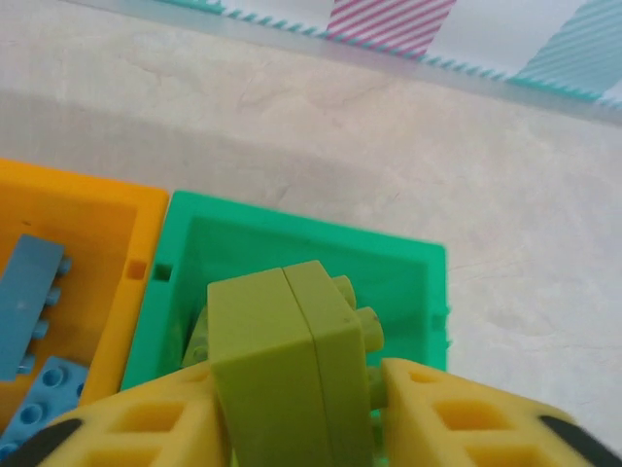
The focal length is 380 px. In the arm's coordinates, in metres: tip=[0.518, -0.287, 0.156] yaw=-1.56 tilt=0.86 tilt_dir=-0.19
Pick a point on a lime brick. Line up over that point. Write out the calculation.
Lime brick: at (283, 331)
Where the gripper would land: (308, 379)
Gap right in the picture ≈ -0.011 m
Gap up in the picture ≈ 0.009 m
Picture right, in the arm's axes = (cos(yaw), sin(yaw)) = (cos(-1.56), sin(-1.56)) = (0.011, -1.000)
Picture up, in the arm's axes = (-sin(yaw), cos(yaw)) = (1.000, 0.011)
Move = gap right × picture right + gap up × picture up = -0.011 × (0.011, -1.000) + 0.009 × (1.000, 0.011) = (0.009, 0.011) m
New position = tip + move = (0.518, -0.287) + (0.009, 0.011) = (0.527, -0.276) m
Length of the move = √(0.009² + 0.011²) = 0.014 m
Already lined up (within 0.02 m)? 0.014 < 0.02, so yes
